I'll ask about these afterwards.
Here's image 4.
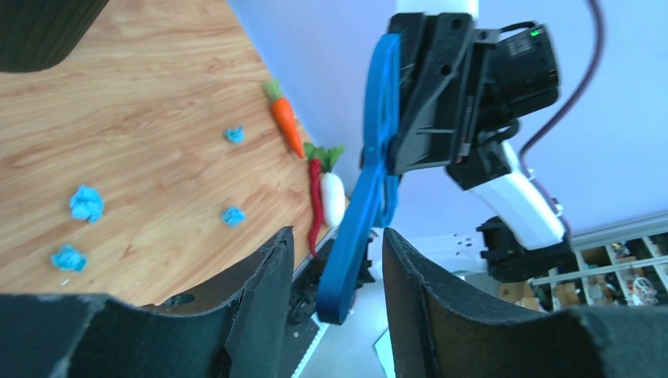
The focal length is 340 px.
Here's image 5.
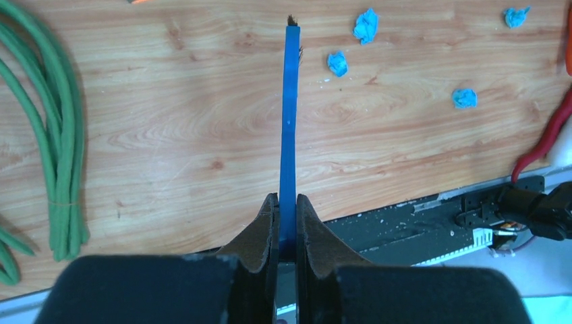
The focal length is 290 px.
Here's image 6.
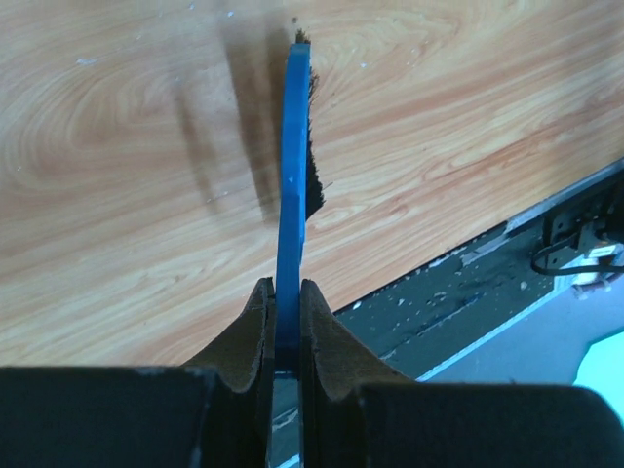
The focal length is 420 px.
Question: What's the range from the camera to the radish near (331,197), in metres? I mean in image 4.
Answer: 0.781

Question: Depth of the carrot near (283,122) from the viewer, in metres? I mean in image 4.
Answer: 0.768

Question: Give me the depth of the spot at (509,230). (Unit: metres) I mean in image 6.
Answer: 0.378

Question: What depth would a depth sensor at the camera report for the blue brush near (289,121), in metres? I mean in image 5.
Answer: 0.158

